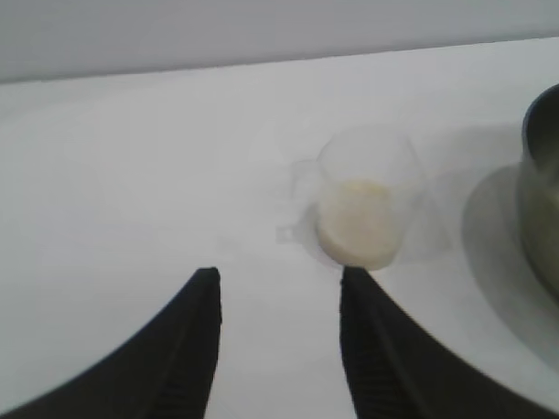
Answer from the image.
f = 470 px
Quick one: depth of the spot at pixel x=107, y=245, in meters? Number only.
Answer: 0.329
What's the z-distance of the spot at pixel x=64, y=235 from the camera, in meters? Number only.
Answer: 0.334
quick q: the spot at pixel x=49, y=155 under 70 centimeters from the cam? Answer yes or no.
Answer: Yes
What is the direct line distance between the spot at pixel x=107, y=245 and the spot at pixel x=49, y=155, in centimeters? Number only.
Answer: 11.7
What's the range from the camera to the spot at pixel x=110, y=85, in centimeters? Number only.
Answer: 46.6
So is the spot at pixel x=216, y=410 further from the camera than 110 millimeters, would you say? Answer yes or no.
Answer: Yes
